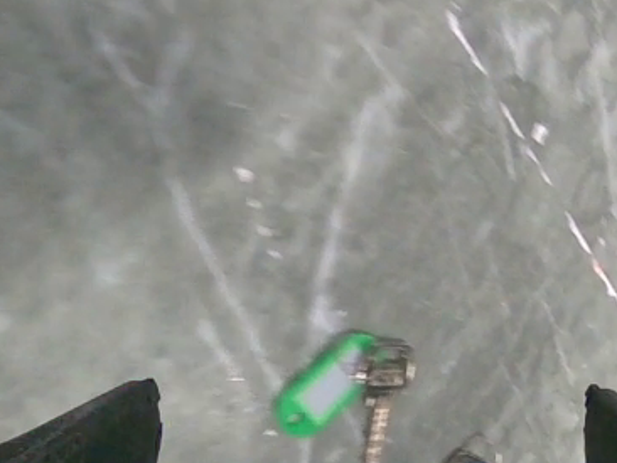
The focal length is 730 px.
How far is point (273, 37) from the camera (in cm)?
24.8
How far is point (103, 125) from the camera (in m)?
0.228
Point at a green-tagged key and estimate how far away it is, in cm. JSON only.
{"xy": [324, 389], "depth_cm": 27.8}
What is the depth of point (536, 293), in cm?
32.2
